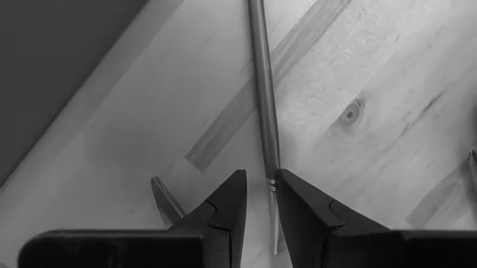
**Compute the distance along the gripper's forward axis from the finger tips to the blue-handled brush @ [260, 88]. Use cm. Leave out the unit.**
0.9

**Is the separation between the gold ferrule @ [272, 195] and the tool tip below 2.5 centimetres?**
yes

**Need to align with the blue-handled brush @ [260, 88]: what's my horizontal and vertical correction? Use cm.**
left 0.2, then up 3.9

